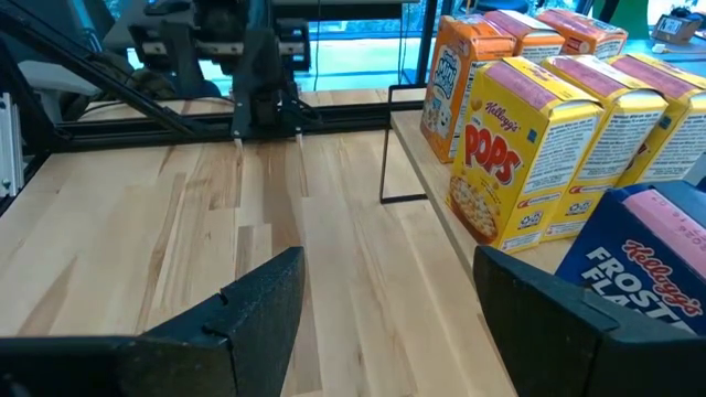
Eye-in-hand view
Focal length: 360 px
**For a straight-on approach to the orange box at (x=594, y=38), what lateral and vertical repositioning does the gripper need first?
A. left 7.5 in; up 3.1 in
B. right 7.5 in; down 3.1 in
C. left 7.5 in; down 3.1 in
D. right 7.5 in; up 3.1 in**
D

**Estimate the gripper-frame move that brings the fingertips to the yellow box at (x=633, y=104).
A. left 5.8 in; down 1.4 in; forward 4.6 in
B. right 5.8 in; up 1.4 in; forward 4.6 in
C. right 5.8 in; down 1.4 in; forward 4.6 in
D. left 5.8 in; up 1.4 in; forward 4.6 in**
B

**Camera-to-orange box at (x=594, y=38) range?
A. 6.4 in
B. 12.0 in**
B

